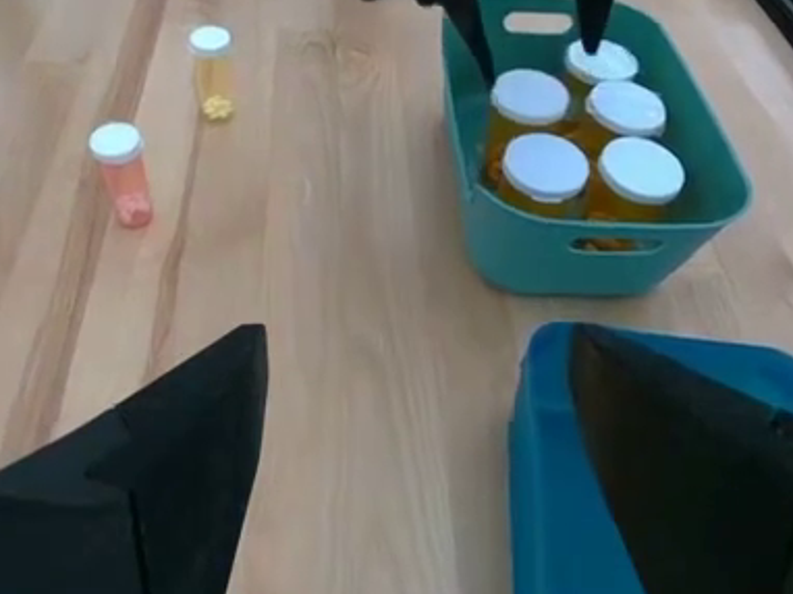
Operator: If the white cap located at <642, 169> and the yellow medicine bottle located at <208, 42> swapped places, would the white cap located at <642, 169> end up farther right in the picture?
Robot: No
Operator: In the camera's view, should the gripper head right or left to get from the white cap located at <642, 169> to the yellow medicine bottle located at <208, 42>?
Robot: Left
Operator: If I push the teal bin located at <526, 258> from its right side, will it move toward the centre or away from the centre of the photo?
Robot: Toward the centre
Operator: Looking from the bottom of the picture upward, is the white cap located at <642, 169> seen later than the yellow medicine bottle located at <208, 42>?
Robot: No
